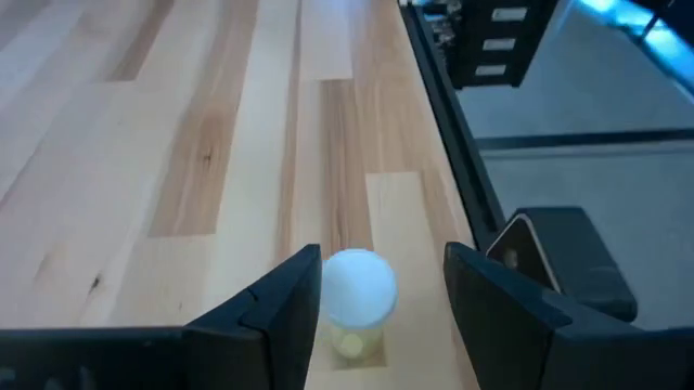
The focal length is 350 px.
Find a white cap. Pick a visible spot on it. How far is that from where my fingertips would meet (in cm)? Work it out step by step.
Where the fingertips would meet: at (382, 259), depth ≈ 11.0 cm
White cap: at (360, 285), depth ≈ 11.1 cm
Ahead = object depth - fingertip depth = 11.1 - 11.0 = 0.1 cm
Right of the fingertips ≈ -0.7 cm
Down from the fingertips ≈ 0.8 cm
Total distance = √(ahead² + right² + down²) = √(0.1² + (-0.7)² + 0.8²) = 1.1 cm
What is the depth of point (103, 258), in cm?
18.9
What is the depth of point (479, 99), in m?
1.591
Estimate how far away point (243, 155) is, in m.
0.234
